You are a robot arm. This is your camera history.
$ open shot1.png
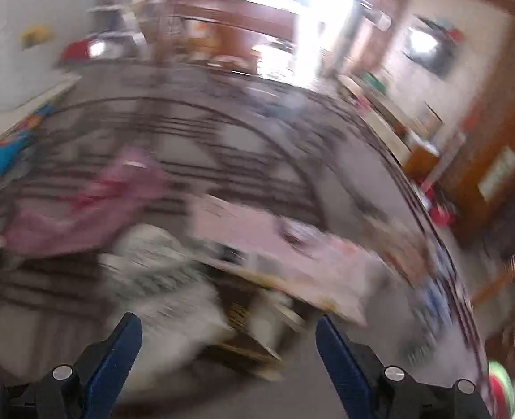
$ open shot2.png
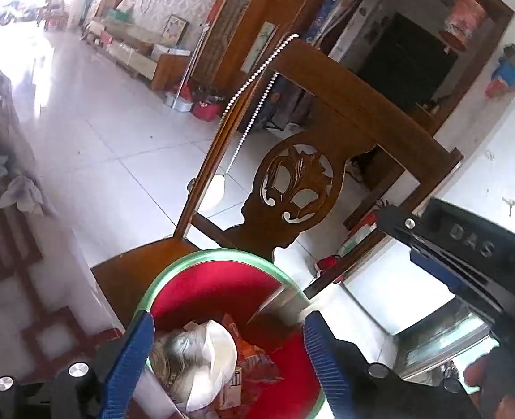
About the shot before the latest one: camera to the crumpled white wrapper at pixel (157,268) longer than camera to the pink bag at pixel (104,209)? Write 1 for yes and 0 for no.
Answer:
0
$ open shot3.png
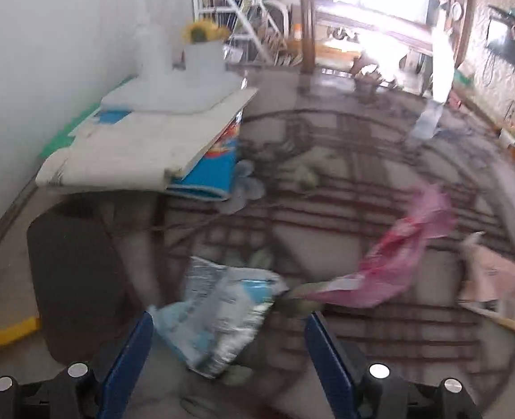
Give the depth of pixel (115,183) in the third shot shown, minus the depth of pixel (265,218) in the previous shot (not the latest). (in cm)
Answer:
-36.2 cm
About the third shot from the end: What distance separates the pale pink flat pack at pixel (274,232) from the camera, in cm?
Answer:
19.9 cm
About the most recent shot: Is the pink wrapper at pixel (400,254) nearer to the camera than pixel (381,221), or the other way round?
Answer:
the pink wrapper at pixel (400,254)
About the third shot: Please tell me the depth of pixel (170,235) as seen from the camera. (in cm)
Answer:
22.2 cm
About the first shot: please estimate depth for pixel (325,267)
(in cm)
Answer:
20.3 cm
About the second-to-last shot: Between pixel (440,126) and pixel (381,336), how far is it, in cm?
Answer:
131.7 cm
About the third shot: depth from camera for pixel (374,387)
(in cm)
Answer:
6.2 cm
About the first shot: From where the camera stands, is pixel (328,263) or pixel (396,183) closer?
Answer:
pixel (328,263)
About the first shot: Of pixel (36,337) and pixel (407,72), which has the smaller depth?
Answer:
pixel (36,337)
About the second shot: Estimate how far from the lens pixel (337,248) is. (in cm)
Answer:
173.5 cm
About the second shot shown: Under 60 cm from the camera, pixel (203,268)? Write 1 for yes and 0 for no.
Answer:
1
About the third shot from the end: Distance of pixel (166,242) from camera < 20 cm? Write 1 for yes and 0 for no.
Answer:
1
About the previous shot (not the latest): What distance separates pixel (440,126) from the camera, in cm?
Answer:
139.4 cm
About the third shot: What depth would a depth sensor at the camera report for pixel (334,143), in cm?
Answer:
33.7 cm
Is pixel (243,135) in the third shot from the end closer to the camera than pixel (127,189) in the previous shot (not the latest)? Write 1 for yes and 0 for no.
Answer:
1
